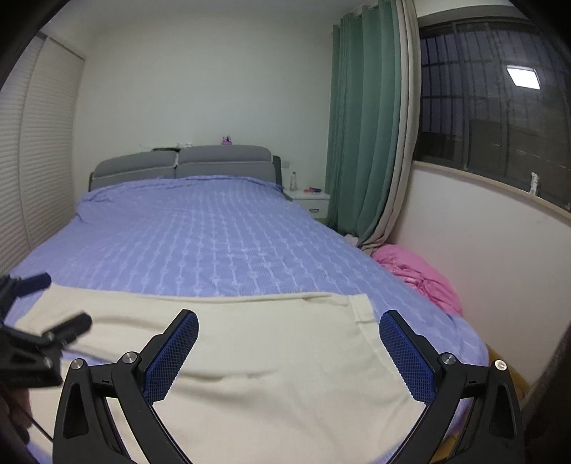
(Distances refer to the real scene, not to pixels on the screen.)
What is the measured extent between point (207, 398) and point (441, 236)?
1487 millimetres

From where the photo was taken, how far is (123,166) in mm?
1487

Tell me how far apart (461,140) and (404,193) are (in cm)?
63.8

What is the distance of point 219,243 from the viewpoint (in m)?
0.779

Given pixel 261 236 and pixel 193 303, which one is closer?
pixel 193 303

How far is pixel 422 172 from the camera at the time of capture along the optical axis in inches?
50.05

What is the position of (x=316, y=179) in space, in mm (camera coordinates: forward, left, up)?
(2434, -327, 756)

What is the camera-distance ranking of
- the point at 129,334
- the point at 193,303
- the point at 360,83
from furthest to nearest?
the point at 360,83
the point at 193,303
the point at 129,334

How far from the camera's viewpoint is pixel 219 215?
1.095 metres

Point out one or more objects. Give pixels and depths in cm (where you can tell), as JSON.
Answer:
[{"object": "green curtain", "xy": [360, 136], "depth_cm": 165.2}, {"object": "pants", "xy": [250, 343], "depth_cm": 38.9}, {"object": "gray headboard", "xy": [186, 164], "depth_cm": 169.2}, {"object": "purple patterned bedspread", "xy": [221, 236], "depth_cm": 85.0}, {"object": "dark window", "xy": [493, 107]}]

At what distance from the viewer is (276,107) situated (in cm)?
197.3

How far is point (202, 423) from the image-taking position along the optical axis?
8.97 inches

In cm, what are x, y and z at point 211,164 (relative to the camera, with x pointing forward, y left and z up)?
(174.6, 66.4, 71.2)

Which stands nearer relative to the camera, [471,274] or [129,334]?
[129,334]

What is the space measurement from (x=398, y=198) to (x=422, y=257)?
455mm

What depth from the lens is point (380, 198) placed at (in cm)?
152.4

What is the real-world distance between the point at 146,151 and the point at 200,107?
691 millimetres

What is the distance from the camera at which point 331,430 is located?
0.237 metres
